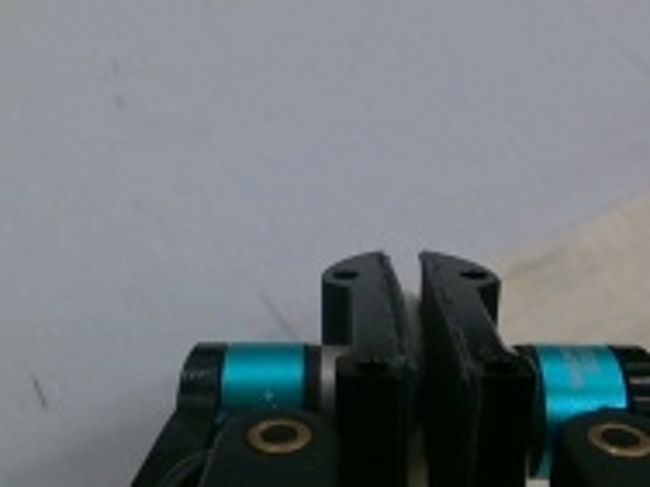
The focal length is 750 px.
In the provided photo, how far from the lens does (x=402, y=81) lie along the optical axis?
19.4 cm

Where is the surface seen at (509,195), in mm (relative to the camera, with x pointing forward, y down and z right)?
(175, -11, 43)

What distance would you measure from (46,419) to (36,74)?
83 mm

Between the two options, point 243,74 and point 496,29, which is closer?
point 243,74

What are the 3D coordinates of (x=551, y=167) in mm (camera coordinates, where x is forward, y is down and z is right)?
(185, -19, 56)

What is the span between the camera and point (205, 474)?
0.064 meters

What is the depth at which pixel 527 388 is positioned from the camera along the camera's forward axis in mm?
77

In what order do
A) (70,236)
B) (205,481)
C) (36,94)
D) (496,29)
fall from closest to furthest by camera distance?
(205,481)
(70,236)
(36,94)
(496,29)

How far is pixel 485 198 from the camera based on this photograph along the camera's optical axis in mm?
173

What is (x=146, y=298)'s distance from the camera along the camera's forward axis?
0.135 m

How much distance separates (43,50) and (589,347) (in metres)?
0.138

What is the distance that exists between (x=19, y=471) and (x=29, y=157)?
0.216ft

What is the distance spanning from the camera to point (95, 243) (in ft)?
0.462

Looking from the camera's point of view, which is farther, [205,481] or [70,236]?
[70,236]

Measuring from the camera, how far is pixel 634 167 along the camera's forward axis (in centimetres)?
19.3

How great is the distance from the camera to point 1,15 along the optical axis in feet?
0.575

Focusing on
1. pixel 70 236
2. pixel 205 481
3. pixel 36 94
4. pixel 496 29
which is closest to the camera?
pixel 205 481

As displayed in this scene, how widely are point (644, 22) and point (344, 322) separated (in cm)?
19.2

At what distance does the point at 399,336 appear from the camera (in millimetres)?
86

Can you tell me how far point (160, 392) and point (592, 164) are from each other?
124 millimetres

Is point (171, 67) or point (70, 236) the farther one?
point (171, 67)

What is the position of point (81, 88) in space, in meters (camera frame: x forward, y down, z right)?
(0.166, -0.034, -0.053)

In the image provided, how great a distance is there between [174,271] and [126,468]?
3.9 centimetres
